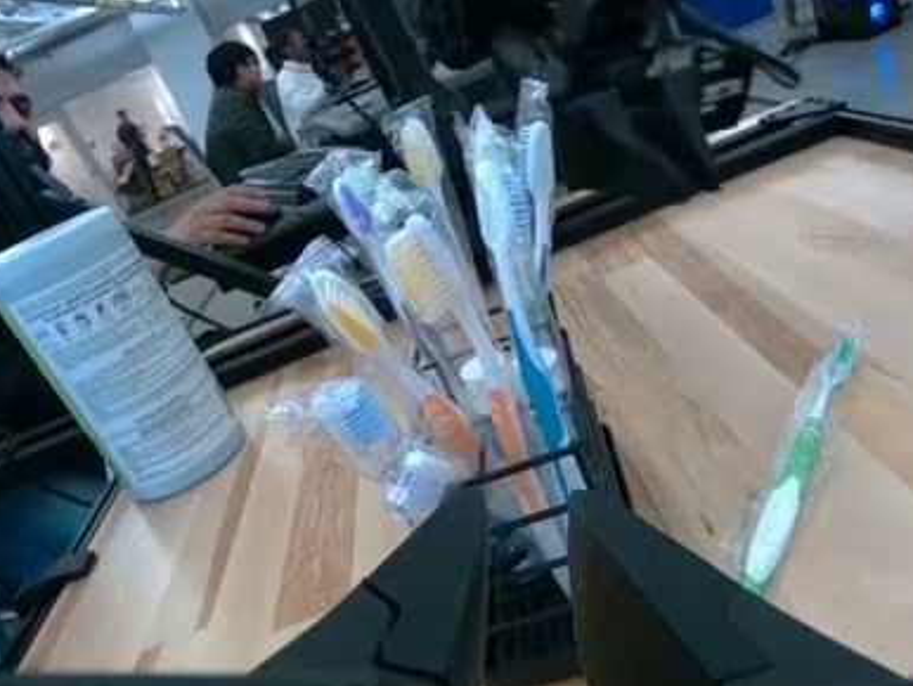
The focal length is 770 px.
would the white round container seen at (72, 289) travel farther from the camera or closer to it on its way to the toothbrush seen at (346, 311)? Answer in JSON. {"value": "closer"}
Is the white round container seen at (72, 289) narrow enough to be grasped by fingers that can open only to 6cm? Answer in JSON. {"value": false}
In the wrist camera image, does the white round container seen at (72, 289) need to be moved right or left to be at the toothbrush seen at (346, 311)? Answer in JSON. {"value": "right"}
